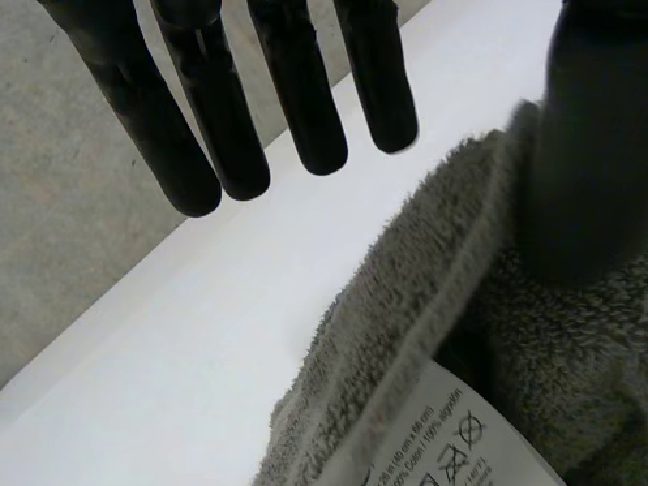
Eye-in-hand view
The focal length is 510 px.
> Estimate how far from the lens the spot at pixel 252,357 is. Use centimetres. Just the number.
39.2
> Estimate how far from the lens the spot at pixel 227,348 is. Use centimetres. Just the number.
41.5
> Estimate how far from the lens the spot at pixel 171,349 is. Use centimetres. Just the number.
45.9
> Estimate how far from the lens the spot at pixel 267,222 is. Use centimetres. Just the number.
52.5
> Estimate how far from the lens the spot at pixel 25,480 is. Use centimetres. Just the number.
44.2
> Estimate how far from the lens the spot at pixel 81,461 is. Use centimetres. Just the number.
41.5
